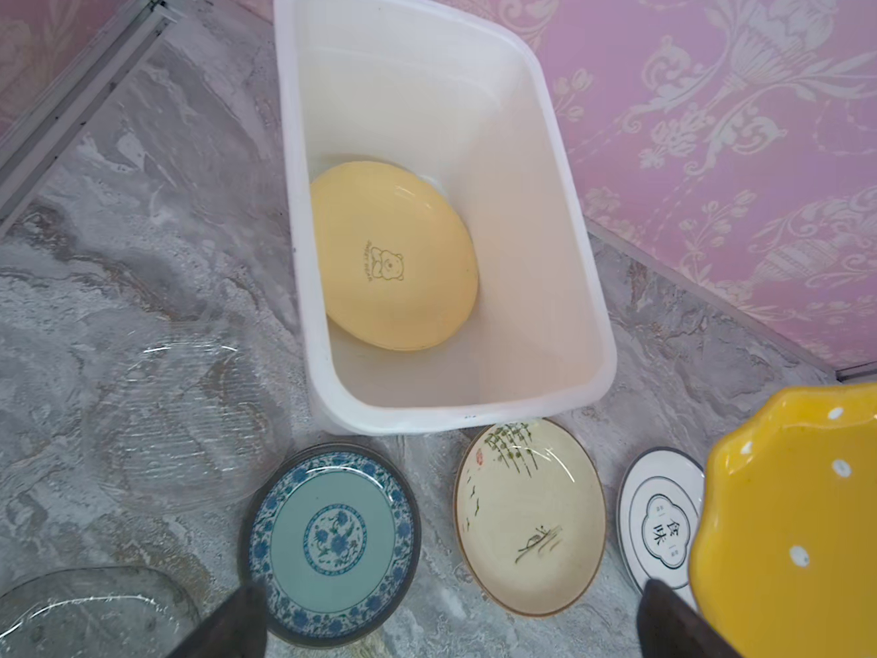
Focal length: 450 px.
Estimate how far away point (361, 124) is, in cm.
45.8
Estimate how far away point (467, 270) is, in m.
0.499
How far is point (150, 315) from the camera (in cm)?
38.6
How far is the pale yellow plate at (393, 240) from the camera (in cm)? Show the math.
Real size ≈ 20.0 cm
Opposite edges: (384, 163), (408, 349)
Size in the image = √((408 - 384)² + (349 - 163)²) = 188 px
Distance from the camera = focal length · real size / size in the image = 450 · 20.0 / 188 = 47.9 cm
